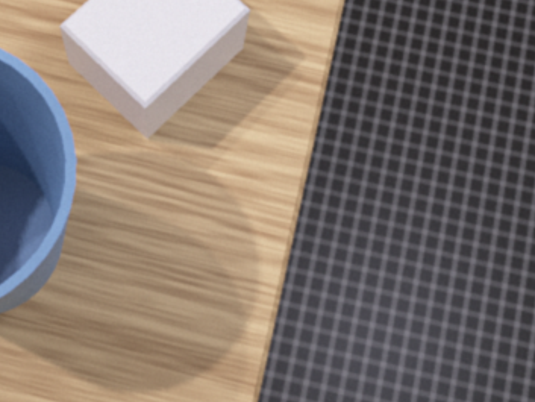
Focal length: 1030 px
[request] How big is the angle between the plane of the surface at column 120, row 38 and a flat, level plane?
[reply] 0°
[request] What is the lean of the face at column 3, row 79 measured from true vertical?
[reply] 8°
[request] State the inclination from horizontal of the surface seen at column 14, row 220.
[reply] 0°
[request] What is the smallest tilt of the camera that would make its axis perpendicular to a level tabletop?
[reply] 14°
